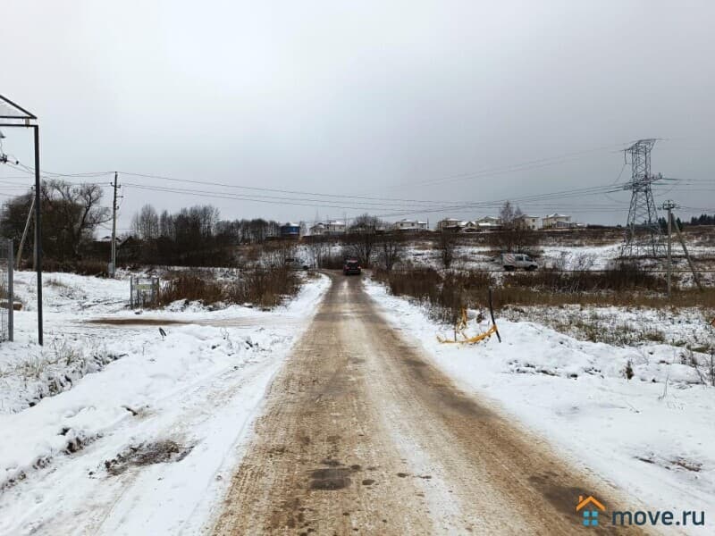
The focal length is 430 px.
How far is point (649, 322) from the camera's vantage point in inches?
555

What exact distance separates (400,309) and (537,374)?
11.2 metres

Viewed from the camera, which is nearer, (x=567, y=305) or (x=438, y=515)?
(x=438, y=515)

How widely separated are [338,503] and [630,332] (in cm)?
1158

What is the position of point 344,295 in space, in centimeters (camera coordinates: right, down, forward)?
(-77, 162, 2550)

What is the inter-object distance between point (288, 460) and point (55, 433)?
2.53 metres

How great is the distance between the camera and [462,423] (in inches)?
206

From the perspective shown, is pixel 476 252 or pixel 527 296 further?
pixel 476 252

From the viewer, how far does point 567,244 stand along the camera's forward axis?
225 ft

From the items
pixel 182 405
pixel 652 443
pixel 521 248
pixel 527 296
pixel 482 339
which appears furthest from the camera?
pixel 521 248

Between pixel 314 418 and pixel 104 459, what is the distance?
7.46 feet

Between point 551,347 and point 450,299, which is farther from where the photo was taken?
point 450,299

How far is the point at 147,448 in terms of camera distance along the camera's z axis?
449 cm

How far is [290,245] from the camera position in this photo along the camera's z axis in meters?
77.6

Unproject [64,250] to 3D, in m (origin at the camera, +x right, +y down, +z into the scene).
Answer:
(-35.59, -2.12, 52.28)

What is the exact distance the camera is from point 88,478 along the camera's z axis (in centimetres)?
377

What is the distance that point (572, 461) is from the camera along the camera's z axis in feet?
13.5

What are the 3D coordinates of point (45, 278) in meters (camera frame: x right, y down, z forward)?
(-20.83, 0.69, 28.67)

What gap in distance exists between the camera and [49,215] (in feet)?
169

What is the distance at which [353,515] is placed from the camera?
122 inches

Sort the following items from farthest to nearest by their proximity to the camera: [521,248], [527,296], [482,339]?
[521,248], [527,296], [482,339]

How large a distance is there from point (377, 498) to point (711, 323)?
44.5ft

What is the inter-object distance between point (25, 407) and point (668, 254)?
27.2 m
